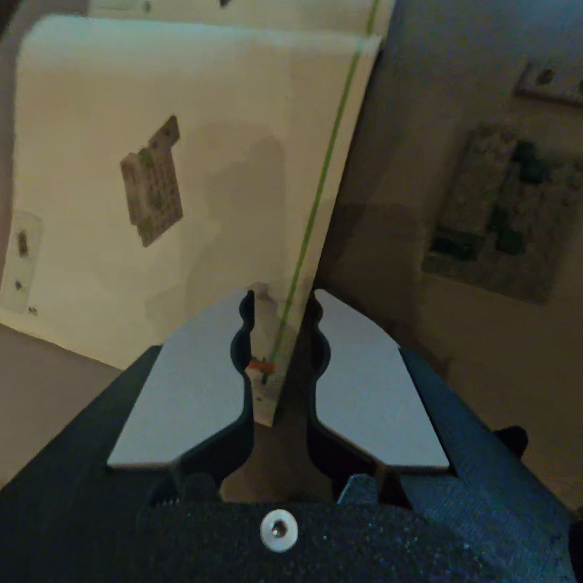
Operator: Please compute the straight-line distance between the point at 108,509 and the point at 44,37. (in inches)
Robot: 9.4in
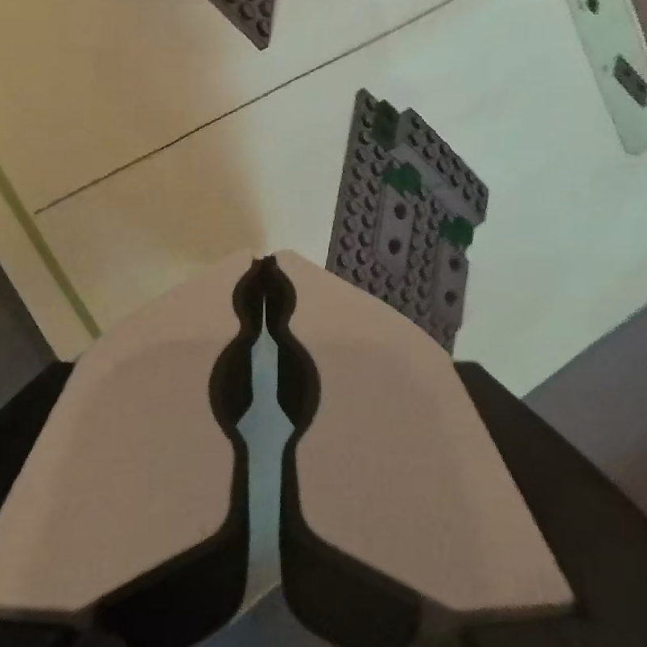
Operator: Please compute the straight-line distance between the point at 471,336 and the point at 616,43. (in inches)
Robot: 3.6in
